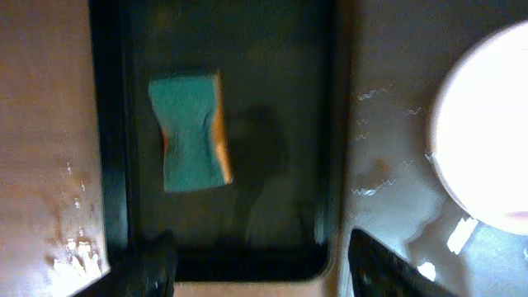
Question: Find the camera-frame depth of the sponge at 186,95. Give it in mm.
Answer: About 222 millimetres from the camera.

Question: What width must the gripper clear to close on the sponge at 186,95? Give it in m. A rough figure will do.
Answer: I'd put it at 0.05 metres.

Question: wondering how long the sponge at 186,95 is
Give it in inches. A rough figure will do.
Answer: 4 inches end to end.

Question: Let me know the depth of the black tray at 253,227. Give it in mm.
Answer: Estimated at 265 millimetres.

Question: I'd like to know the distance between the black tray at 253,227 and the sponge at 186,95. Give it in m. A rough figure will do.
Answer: I'd say 0.14 metres.

